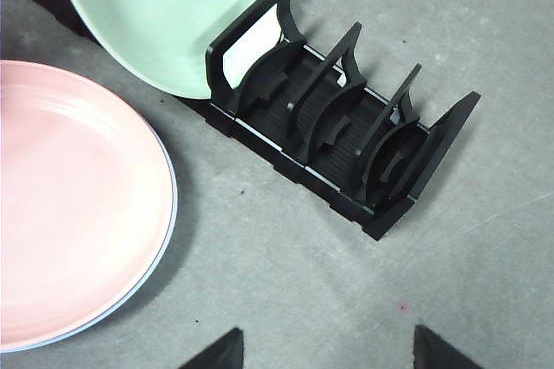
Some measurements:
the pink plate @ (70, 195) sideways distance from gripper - Left: 184 millimeters.
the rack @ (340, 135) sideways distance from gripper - Right: 11 millimeters.
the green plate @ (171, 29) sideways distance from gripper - Left: 119 millimeters.
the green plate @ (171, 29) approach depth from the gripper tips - 272 millimeters.
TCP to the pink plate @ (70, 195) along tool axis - 207 millimeters.
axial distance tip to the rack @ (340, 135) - 292 millimeters.
